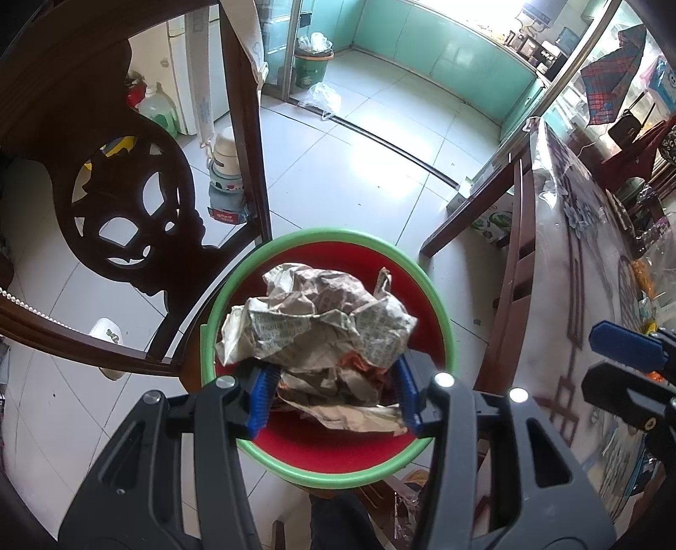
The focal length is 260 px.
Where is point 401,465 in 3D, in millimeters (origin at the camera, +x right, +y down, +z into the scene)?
(57, 174, 172)

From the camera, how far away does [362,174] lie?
1.206 meters

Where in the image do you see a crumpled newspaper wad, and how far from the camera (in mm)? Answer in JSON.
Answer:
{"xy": [320, 325], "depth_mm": 87}

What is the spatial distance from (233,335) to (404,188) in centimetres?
126.7

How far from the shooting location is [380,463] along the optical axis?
6.97 inches

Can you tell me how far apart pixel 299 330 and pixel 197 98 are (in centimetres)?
34.9

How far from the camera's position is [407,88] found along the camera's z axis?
5.760 feet

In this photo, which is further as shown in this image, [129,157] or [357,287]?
[129,157]

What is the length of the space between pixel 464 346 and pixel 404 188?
0.790 m

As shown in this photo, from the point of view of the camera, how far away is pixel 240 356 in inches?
3.48

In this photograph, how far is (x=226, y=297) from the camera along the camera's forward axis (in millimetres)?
218

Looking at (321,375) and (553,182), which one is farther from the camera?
(553,182)

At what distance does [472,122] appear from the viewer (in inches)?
69.34

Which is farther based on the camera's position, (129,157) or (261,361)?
(129,157)

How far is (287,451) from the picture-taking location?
19.3cm

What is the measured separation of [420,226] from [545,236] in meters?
0.902

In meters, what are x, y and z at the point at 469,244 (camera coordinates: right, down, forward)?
(0.659, -0.104, 1.169)

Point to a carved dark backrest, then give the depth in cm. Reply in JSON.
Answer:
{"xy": [126, 202], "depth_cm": 19.4}

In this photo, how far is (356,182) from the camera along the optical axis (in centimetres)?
117.7
